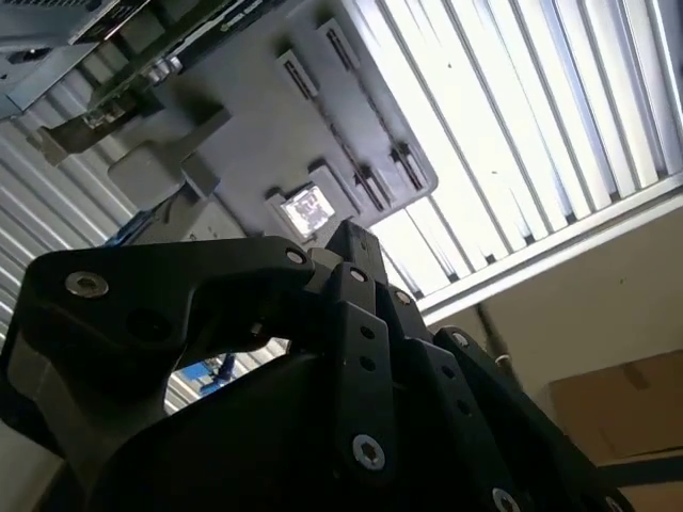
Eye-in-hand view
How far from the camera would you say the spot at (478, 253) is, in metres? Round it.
0.41
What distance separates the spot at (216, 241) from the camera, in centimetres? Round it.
10
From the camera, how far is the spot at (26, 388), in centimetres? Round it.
7
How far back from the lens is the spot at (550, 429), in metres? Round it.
0.09
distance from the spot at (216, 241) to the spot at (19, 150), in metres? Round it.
0.37
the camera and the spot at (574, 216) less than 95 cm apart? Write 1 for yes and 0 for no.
1
